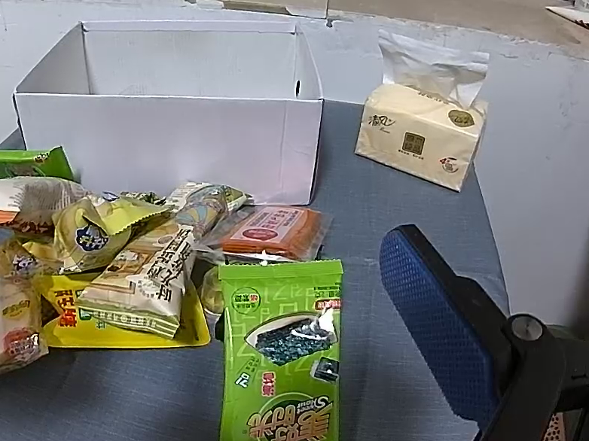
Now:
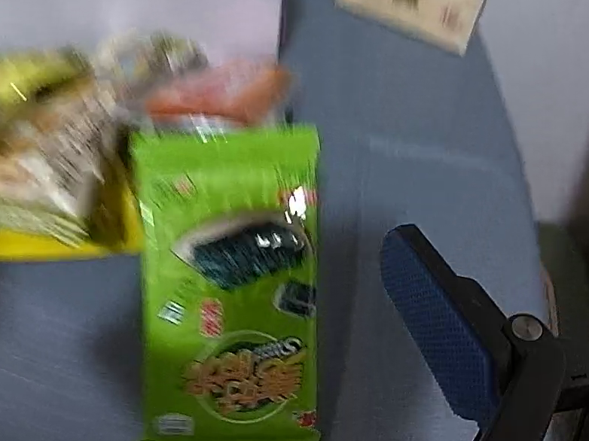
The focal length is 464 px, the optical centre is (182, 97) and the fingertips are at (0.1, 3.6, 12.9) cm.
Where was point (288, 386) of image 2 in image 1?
[320, 430]
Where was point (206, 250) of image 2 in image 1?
[266, 338]
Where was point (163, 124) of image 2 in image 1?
[232, 254]
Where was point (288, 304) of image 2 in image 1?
[320, 374]
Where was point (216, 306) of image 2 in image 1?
[271, 375]
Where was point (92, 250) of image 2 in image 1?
[176, 342]
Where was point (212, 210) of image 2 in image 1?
[271, 312]
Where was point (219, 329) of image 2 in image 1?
[273, 391]
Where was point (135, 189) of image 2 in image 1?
[203, 300]
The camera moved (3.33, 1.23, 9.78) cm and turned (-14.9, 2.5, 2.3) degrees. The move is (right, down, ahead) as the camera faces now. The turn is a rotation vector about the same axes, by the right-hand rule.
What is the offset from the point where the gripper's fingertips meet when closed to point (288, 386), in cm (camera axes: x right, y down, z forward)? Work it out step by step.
Same point in image 1: (320, 430)
Lens distortion: too large to triangulate
Estimated depth ≈ 16.1 cm
Right of the camera ≈ 4.4 cm
Down from the camera ≈ 11.9 cm
From the fingertips = (right, down, depth) − fingertips = (4.4, 11.9, 16.1) − (0.1, 3.6, 12.9) = (4.3, 8.3, 3.2) cm
Between the fingers? no
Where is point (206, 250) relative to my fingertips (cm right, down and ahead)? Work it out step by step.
Same point in image 1: (266, 338)
Lens distortion: too large to triangulate
Estimated depth ≈ 17.5 cm
Right of the camera ≈ 1.0 cm
Down from the camera ≈ 6.0 cm
From the fingertips = (right, down, depth) − fingertips = (1.0, 6.0, 17.5) − (0.1, 3.6, 12.9) = (0.9, 2.4, 4.6) cm
Between the fingers? no
